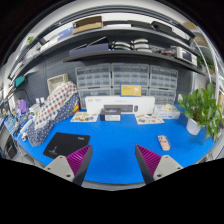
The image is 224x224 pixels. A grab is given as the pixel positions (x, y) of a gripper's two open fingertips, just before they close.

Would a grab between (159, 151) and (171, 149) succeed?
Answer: No

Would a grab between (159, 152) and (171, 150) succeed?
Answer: No

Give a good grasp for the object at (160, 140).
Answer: [[157, 144], [168, 143]]

